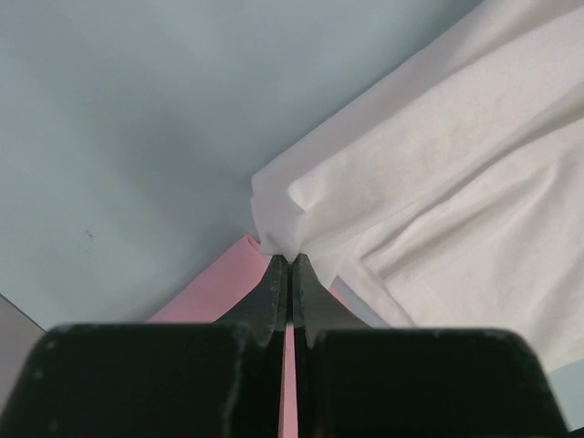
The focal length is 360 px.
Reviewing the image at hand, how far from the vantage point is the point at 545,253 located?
0.586 ft

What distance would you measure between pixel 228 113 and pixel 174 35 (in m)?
0.047

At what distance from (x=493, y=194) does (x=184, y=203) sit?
170 mm

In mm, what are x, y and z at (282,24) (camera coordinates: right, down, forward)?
(-5, -94, 171)

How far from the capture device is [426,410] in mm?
29

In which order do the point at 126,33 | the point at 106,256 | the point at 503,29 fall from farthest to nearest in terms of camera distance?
the point at 106,256
the point at 126,33
the point at 503,29

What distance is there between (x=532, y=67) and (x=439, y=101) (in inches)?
1.53

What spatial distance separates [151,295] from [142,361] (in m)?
0.238

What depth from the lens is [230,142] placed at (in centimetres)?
19.8

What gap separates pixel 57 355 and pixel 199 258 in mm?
203

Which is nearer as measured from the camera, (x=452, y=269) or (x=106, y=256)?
(x=452, y=269)

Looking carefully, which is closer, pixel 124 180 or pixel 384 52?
pixel 384 52

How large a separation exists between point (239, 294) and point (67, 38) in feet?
0.560

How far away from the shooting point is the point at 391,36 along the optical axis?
0.541 ft

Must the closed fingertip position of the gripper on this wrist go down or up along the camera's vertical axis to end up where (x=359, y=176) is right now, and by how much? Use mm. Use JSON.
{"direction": "up", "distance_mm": 38}

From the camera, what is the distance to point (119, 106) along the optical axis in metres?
0.200

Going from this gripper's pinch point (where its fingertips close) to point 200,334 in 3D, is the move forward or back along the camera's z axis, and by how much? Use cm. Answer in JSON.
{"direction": "back", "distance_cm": 11.6}

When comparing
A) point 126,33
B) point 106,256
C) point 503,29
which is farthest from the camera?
point 106,256

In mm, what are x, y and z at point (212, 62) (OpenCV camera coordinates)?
(-42, -81, 183)

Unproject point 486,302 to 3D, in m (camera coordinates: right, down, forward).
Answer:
(0.107, 0.046, 0.194)

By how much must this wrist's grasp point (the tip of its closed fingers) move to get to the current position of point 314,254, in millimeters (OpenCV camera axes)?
(12, -1, 23)

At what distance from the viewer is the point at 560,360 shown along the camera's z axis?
204 millimetres

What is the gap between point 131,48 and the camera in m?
0.187

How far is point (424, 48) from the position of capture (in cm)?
16.1

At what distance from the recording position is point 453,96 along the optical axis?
5.98 inches

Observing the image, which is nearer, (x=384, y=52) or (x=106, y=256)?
(x=384, y=52)

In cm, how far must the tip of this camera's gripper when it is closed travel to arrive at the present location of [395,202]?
6.0
